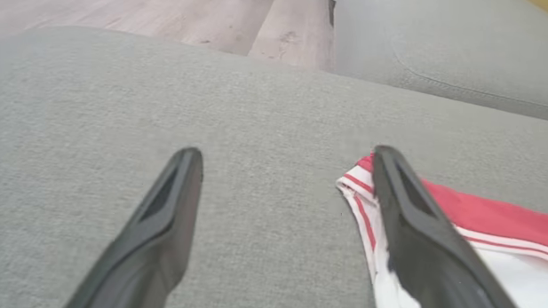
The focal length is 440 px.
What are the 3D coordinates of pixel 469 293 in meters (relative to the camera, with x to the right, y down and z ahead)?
(0.031, 0.022, 0.069)

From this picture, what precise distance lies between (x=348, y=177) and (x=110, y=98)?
189 millimetres

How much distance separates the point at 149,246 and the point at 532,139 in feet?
1.336

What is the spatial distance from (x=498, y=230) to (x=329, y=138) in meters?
0.128

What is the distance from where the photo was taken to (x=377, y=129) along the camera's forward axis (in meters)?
0.353

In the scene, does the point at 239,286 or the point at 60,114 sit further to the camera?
the point at 60,114

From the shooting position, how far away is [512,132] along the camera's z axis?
397mm

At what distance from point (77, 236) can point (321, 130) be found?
0.186m

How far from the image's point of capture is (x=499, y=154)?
0.350m

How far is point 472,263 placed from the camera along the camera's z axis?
72 millimetres

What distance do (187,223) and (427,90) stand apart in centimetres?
59.2

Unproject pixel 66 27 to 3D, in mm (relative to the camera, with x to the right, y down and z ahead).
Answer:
(-230, -140, 475)

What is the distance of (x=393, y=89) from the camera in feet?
1.483

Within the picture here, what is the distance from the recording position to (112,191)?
248mm

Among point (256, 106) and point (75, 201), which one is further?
point (256, 106)

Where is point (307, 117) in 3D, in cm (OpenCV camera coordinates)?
(2.7, -3.0, 34.9)

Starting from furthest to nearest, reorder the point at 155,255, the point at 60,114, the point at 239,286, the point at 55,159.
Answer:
the point at 60,114
the point at 55,159
the point at 239,286
the point at 155,255

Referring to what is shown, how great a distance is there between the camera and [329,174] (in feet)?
0.948

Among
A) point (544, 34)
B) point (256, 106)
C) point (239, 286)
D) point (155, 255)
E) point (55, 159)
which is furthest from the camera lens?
point (544, 34)

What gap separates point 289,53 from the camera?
4.797ft

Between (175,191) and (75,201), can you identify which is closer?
(175,191)

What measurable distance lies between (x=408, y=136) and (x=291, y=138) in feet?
0.330

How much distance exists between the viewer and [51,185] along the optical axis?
0.245 m
